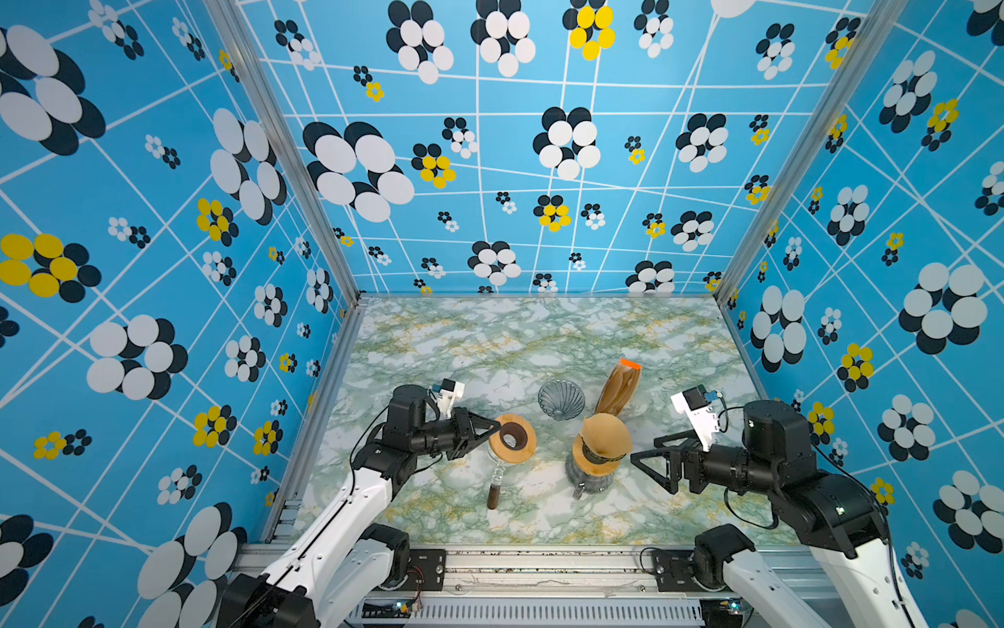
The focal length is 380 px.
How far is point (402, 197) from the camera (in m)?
1.010
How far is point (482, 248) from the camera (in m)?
1.147
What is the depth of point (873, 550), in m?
0.418
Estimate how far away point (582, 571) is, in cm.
76.6
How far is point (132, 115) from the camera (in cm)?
54.7
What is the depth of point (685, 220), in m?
1.064
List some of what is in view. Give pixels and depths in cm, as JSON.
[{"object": "grey ribbed glass carafe", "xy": [583, 481], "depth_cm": 79.0}, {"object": "wooden ring dripper holder", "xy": [594, 467], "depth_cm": 78.1}, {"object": "grey glass dripper cone", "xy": [559, 399], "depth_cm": 95.2}]
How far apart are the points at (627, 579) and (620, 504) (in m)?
0.138
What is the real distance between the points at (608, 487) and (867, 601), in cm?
46.7
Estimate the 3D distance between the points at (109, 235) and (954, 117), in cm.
126.2
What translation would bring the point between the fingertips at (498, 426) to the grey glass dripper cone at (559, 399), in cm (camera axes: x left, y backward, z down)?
-14.5, -18.3, -2.0
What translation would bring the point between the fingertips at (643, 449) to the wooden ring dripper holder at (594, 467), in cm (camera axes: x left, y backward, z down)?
5.4, -13.5, 7.7
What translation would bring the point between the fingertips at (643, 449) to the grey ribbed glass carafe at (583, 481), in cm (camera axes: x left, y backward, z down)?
7.5, -14.4, 11.0
